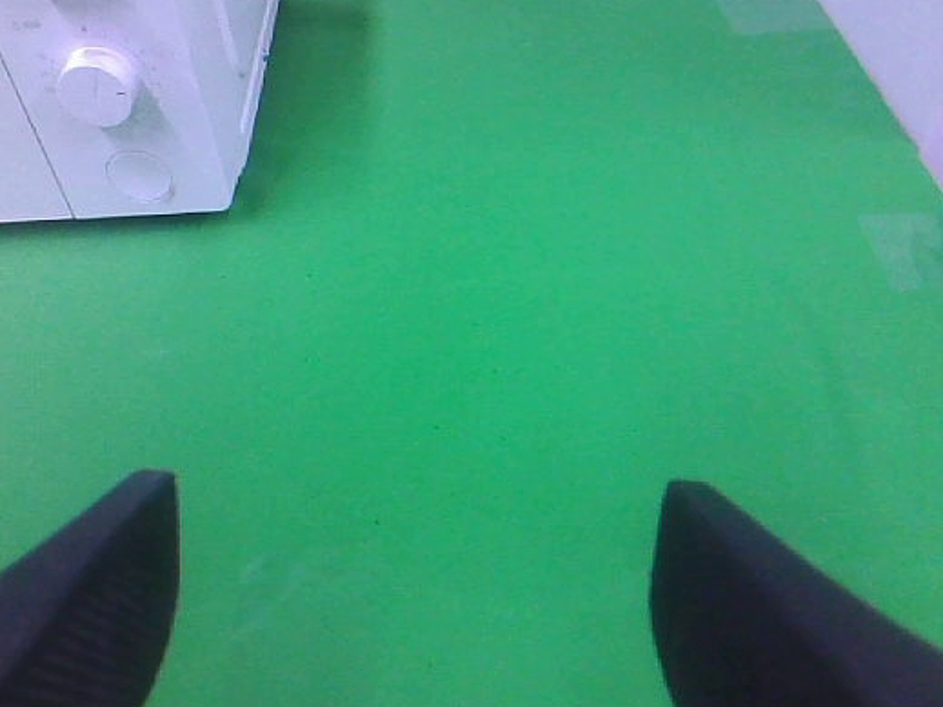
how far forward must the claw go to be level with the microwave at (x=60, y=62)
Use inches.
Approximately 14.3 in.
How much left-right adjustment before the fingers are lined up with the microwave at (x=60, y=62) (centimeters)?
17.0 cm left, more or less.
